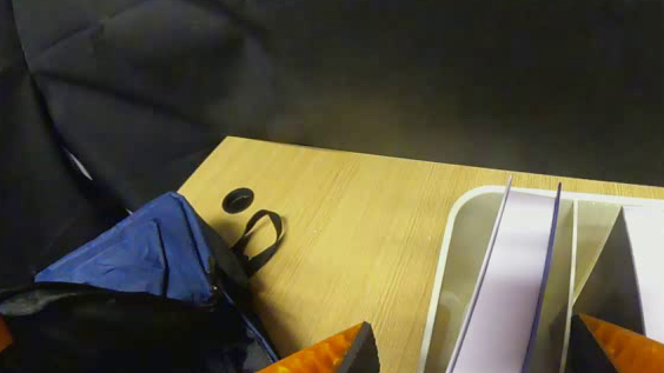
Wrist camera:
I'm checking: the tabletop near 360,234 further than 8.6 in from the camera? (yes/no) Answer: yes
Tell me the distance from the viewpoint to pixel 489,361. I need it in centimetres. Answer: 12.4 cm
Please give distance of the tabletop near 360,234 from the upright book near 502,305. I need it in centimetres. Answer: 33.6 cm
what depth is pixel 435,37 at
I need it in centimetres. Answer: 31.6 cm
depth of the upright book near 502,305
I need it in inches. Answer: 5.5 in
